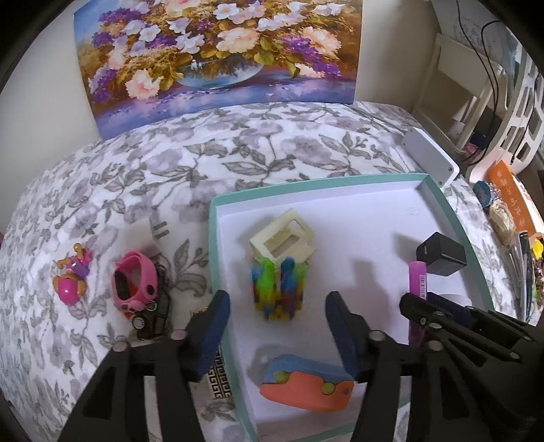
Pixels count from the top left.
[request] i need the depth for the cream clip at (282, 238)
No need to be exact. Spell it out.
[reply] Eighteen centimetres
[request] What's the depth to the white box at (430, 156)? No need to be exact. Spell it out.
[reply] Twenty-five centimetres
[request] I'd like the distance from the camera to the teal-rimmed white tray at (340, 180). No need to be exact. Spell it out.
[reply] Twenty-one centimetres
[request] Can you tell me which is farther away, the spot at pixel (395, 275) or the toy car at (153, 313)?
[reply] The spot at pixel (395, 275)
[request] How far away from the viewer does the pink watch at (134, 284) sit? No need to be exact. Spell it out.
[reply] Seventeen centimetres
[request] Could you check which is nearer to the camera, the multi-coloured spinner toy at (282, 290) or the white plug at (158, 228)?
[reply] The multi-coloured spinner toy
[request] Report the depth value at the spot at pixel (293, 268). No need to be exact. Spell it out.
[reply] Fifteen centimetres
